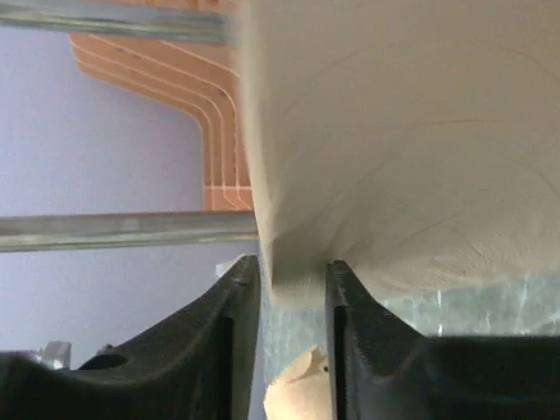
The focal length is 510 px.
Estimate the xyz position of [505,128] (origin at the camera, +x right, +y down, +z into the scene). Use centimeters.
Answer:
(6.1, -2.2, 13.2)

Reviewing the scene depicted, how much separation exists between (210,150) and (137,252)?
20.2 cm

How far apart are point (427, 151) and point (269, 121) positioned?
4.1 cm

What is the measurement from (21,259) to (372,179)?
0.772 m

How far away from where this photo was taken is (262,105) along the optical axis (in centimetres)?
12.1

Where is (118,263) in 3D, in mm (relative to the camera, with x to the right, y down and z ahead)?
(-255, 84, 818)

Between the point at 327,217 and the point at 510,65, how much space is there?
0.064m

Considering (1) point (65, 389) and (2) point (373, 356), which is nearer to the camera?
(1) point (65, 389)

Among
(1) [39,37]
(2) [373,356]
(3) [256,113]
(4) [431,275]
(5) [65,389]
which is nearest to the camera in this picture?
(5) [65,389]

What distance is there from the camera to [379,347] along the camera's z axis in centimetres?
8.3

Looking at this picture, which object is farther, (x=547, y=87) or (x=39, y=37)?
(x=39, y=37)

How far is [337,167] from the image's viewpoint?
0.124m

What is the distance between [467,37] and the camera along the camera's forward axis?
0.130 m

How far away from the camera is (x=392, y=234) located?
133 millimetres

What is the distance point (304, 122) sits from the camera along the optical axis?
0.399ft

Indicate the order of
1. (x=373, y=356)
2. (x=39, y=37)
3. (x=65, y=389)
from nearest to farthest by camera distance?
(x=65, y=389), (x=373, y=356), (x=39, y=37)

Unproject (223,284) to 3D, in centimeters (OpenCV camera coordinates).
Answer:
(-1.4, 1.9, 13.2)

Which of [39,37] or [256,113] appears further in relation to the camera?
[39,37]

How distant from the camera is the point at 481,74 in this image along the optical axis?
0.129 m

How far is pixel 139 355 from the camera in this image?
8.7cm

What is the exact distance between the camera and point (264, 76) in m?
0.122

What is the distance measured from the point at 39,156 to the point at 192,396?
798mm

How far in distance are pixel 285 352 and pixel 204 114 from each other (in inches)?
15.63
